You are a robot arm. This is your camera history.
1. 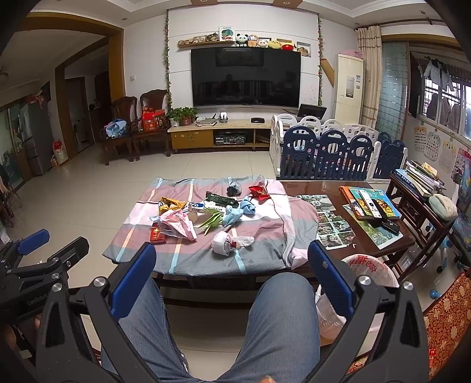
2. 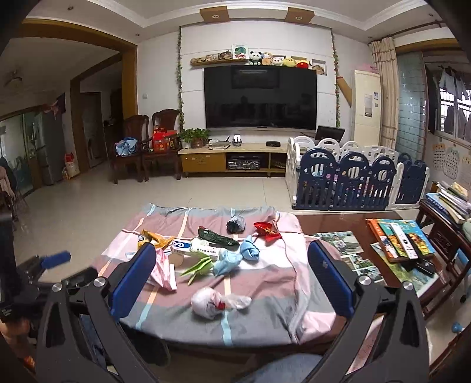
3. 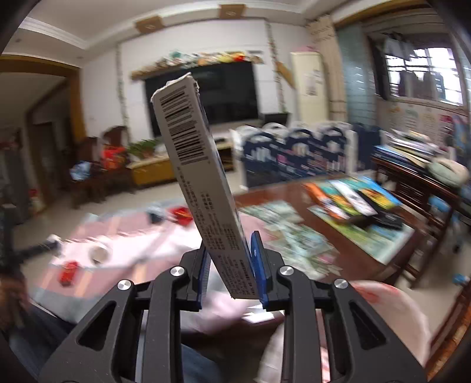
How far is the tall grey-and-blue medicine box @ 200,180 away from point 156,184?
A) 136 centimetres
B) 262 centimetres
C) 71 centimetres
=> B
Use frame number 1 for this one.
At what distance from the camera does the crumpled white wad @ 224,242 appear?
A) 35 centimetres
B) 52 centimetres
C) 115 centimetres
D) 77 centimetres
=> B
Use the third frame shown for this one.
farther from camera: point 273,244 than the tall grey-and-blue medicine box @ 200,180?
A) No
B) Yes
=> B
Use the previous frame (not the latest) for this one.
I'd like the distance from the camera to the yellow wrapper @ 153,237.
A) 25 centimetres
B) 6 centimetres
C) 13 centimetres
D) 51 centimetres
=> D
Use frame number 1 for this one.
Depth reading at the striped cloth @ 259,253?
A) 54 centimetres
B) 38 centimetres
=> A
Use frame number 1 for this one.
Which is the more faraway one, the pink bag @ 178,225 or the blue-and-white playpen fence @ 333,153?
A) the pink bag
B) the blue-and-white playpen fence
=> B
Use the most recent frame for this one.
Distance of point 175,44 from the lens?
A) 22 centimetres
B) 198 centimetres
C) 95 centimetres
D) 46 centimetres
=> B
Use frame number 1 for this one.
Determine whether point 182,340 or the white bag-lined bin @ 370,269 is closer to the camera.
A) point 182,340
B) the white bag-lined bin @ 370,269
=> B
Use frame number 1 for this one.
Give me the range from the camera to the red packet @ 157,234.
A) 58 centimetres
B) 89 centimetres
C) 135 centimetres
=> A
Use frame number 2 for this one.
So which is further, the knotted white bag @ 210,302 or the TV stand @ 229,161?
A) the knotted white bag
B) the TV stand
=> B
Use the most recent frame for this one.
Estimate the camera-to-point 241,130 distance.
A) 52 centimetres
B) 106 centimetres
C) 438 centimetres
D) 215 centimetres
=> D
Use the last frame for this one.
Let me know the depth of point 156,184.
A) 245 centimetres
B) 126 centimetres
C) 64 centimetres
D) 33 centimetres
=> A
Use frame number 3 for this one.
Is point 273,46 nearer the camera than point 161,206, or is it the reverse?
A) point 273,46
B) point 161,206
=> B
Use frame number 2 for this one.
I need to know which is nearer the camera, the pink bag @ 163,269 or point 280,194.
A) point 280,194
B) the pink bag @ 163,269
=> B
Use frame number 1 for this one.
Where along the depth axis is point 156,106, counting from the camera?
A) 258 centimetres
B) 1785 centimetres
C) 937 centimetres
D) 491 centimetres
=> A
